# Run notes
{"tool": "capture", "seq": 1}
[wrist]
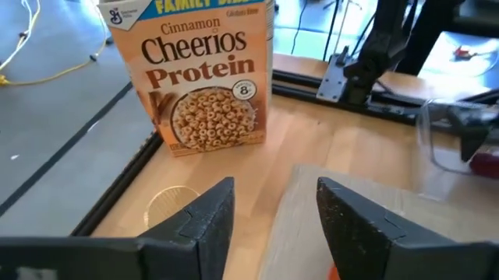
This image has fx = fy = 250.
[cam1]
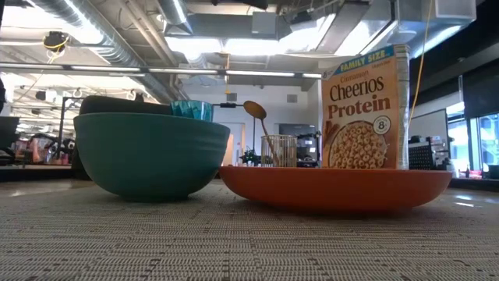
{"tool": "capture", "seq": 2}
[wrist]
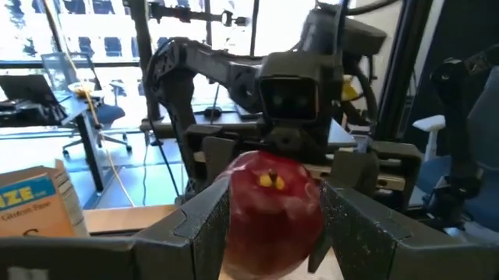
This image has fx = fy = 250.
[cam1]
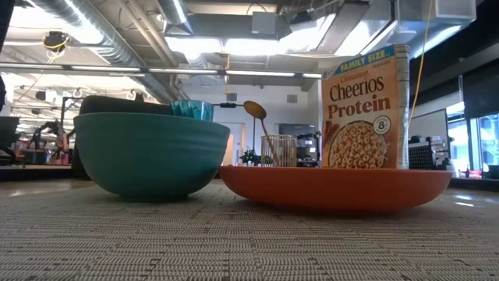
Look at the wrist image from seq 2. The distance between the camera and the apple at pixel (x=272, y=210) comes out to 13.4 cm.
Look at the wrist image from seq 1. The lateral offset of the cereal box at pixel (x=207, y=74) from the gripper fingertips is 8.2 cm left.
